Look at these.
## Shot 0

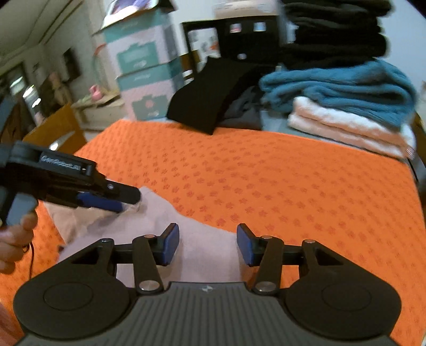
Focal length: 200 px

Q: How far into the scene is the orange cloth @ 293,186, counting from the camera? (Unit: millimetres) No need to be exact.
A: Looking through the camera, the orange cloth @ 293,186 is about 265 millimeters away.
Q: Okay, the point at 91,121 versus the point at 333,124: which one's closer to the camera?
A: Between the point at 333,124 and the point at 91,121, the nearer to the camera turns out to be the point at 333,124.
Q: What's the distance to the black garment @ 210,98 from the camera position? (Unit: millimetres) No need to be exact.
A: The black garment @ 210,98 sits 393 millimeters from the camera.
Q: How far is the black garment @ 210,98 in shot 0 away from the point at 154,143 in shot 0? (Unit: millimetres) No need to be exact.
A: The vector from the black garment @ 210,98 in shot 0 to the point at 154,143 in shot 0 has a length of 157 millimeters.
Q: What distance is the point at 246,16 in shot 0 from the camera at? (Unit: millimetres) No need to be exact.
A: The camera is separated from the point at 246,16 in shot 0 by 567 millimeters.
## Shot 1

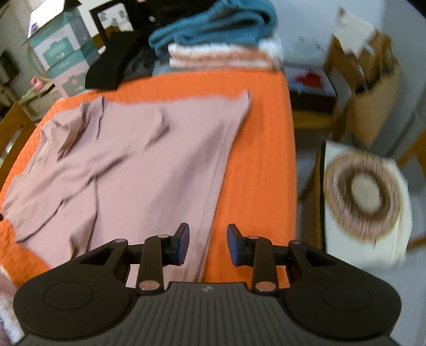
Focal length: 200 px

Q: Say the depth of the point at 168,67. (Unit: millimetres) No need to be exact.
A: The distance between the camera and the point at 168,67 comes out to 471 millimeters.
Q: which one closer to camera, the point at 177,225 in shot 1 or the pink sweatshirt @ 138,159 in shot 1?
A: Checking the point at 177,225 in shot 1 against the pink sweatshirt @ 138,159 in shot 1, the one with less depth is the point at 177,225 in shot 1.
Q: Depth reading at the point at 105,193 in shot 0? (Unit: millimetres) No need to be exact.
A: The range from the camera to the point at 105,193 in shot 0 is 166 millimeters.
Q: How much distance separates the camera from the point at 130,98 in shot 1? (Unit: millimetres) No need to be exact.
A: Measured from the camera, the point at 130,98 in shot 1 is 419 millimeters away.
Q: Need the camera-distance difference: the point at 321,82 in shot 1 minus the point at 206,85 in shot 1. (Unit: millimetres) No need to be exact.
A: Seen from the camera, the point at 321,82 in shot 1 lies further off than the point at 206,85 in shot 1 by about 335 millimeters.
